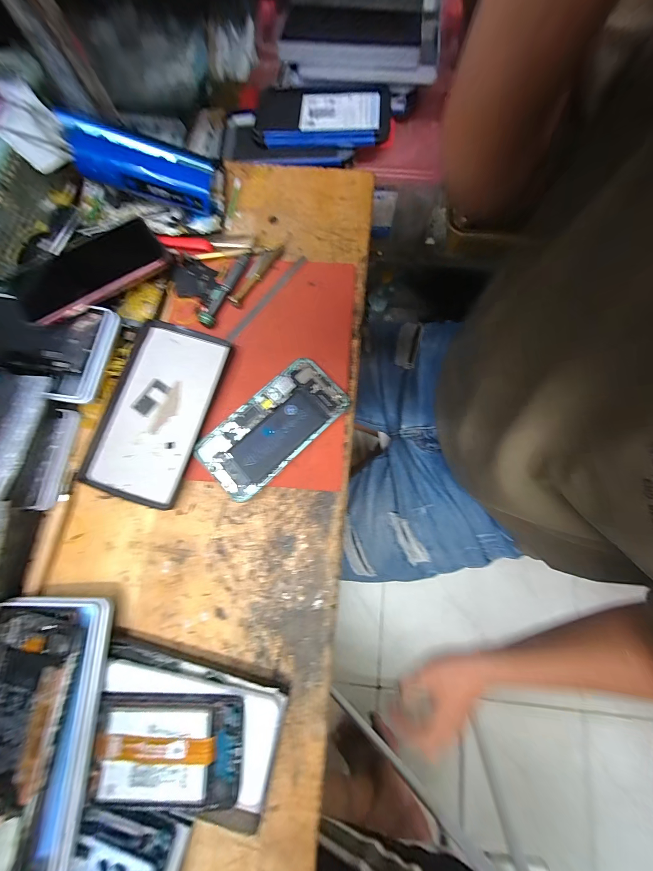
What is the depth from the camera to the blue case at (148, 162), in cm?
32.2
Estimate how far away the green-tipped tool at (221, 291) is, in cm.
31.9
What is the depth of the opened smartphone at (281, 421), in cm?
29.5
